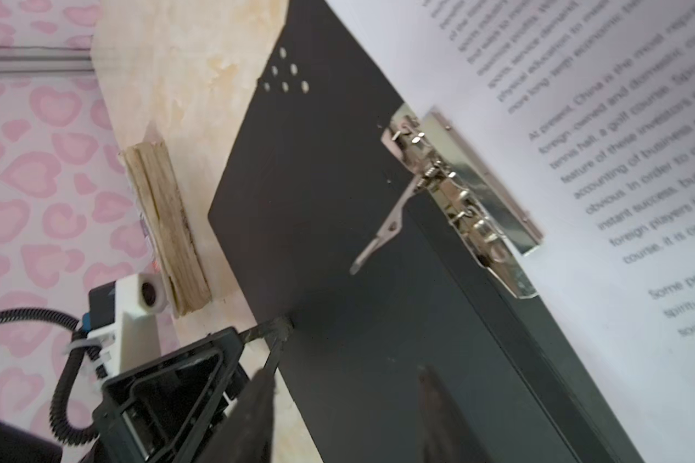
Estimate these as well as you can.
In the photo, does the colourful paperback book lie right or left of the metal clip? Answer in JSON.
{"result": "left"}
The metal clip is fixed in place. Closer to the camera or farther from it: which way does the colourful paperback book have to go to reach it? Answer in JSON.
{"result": "closer"}
